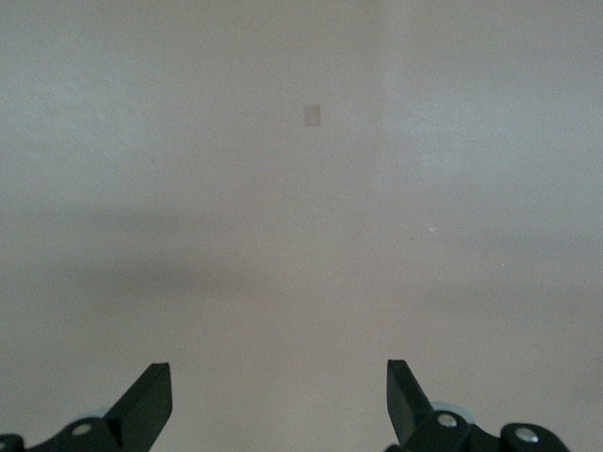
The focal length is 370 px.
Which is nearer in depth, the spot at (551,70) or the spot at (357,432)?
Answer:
spot at (551,70)
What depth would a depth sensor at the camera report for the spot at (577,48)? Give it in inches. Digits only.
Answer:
20.0
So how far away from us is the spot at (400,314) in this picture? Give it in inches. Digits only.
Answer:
22.7
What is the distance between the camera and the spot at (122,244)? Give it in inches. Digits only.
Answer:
21.3
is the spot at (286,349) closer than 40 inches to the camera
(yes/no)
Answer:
yes
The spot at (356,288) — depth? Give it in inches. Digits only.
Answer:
22.3
